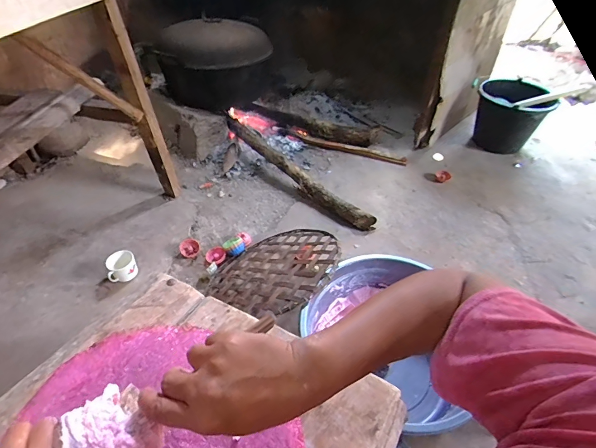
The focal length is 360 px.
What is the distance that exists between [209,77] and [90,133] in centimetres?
60.8

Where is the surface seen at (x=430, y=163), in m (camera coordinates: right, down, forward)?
(0.568, -0.258, 1.534)

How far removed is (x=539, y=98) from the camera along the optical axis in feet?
4.802

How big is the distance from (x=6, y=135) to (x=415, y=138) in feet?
4.831

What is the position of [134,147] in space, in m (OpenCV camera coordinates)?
(-0.723, -0.338, 1.589)

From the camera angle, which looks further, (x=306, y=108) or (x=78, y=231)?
(x=306, y=108)

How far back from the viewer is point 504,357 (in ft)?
0.935

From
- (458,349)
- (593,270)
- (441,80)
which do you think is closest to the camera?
(458,349)

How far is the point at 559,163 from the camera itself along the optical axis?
1537mm

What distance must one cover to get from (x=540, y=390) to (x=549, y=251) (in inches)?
46.48

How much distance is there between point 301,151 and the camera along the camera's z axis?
164.7cm

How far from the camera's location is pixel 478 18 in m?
1.328

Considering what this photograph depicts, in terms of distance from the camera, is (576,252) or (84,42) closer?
(576,252)

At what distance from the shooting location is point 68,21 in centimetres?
153.6

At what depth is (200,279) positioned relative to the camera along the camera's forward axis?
1.105 m

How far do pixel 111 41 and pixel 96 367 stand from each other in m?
0.869

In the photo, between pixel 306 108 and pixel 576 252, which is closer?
pixel 576 252

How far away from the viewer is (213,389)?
0.873 ft

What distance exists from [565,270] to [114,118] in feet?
5.055

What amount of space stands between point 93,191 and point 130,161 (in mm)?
227

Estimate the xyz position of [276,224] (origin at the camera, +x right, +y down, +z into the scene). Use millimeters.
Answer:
(-77, 1, 1289)

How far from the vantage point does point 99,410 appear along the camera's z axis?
0.968 feet

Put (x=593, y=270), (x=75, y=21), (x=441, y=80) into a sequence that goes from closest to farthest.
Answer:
(x=593, y=270), (x=441, y=80), (x=75, y=21)
